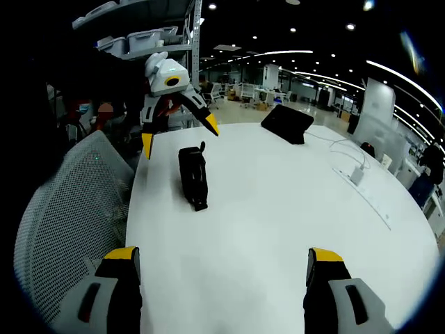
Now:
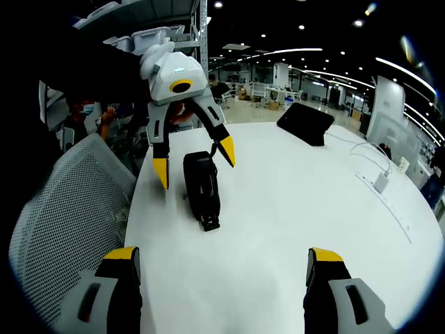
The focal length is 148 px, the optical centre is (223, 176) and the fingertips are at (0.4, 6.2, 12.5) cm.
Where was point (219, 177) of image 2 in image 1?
[207, 169]
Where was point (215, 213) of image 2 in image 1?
[204, 196]
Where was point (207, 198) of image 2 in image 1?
[197, 183]
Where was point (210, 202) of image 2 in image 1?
[200, 187]
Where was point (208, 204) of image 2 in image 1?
[198, 189]
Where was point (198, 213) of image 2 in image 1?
[189, 196]
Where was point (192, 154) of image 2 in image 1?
[185, 149]
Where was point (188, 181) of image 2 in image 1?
[182, 170]
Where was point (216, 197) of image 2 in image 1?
[204, 183]
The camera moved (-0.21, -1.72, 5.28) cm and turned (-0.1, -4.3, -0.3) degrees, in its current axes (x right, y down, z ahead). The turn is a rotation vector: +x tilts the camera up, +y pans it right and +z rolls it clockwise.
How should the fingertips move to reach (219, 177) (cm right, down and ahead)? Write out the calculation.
Same point in image 1: (207, 169)
Lens distortion: small
With the camera's turn undone = (207, 169) rotated by (0.1, 4.3, 0.3) degrees = (218, 169)
Parallax in y = 169 - 177 = -8 px, too small to triangulate
Depth by eye: about 30.1 cm
Right of the camera = (x - centre x) * depth / focal length = (219 - 223) * 30.1 / 148 = -0.8 cm
Down from the camera = (y - centre y) * depth / focal length = (177 - 176) * 30.1 / 148 = 0.2 cm
From the fingertips = (right, down, depth) - fingertips = (-0.8, 0.2, 30.1) - (0.4, 6.2, 12.5) = (-1.2, -6.0, 17.6) cm
Between the fingers? no
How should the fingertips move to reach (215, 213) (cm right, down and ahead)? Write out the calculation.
Same point in image 1: (204, 196)
Lens distortion: too large to triangulate
Depth by eye: about 20.6 cm
Right of the camera: about -1.2 cm
Down from the camera: about 5.3 cm
From the fingertips = (right, down, depth) - fingertips = (-1.2, 5.3, 20.6) - (0.4, 6.2, 12.5) = (-1.6, -0.9, 8.1) cm
Between the fingers? no
